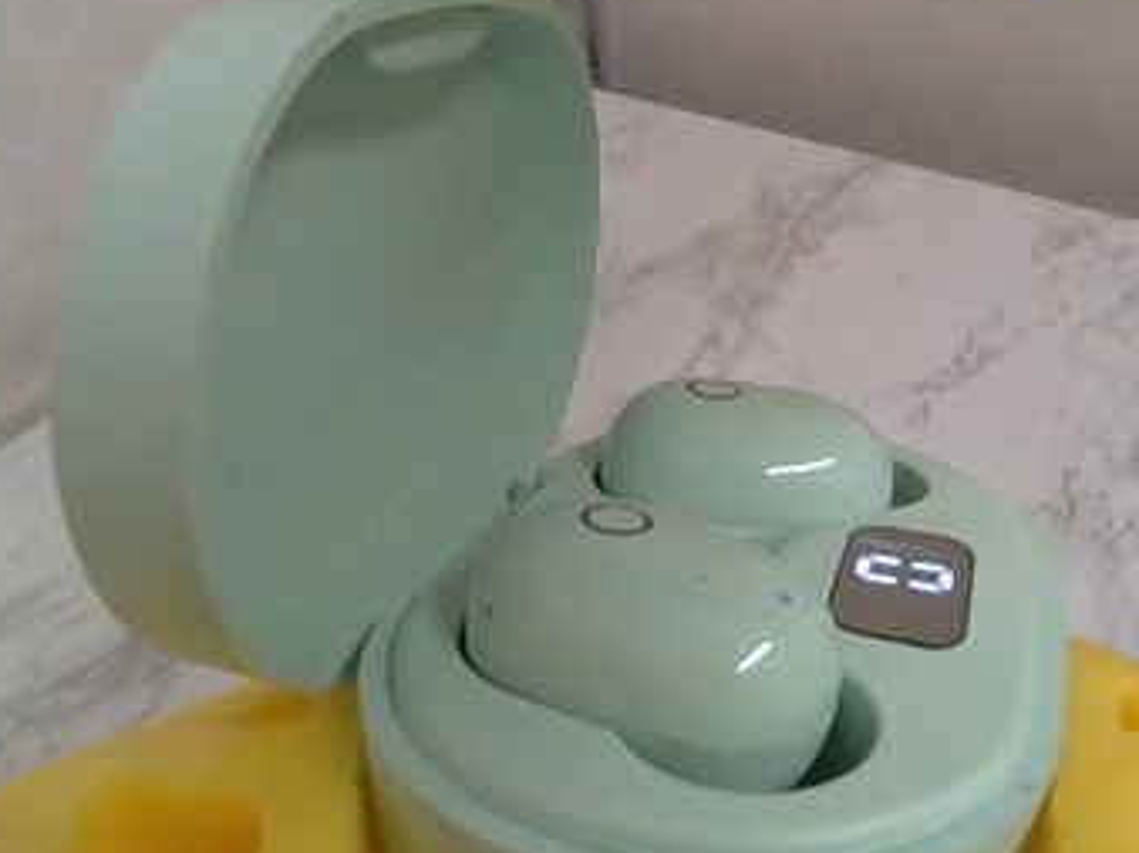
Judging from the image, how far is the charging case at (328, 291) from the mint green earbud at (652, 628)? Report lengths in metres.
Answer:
About 0.031 meters.
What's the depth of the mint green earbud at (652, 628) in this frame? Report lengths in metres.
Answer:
About 0.067 meters.
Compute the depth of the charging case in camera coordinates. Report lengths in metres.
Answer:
About 0.082 meters.
